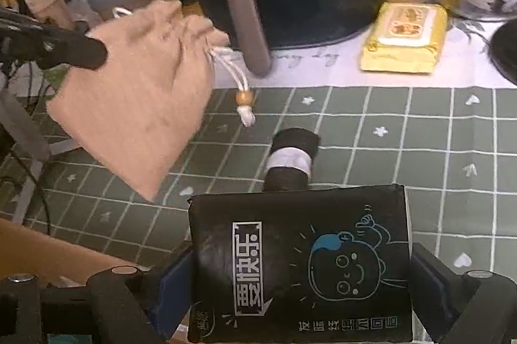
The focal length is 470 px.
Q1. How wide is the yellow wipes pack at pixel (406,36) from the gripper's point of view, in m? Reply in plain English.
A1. The yellow wipes pack at pixel (406,36): about 0.092 meters.

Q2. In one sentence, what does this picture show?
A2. A gripper holds a black box with a cartoon figure and Chinese characters over a green checked tablecloth, with a tan drawstring pouch and a yellow packet nearby.

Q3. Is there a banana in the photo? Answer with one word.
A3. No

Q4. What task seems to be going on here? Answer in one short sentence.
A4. A gripper is picking up or moving a black box at a table.

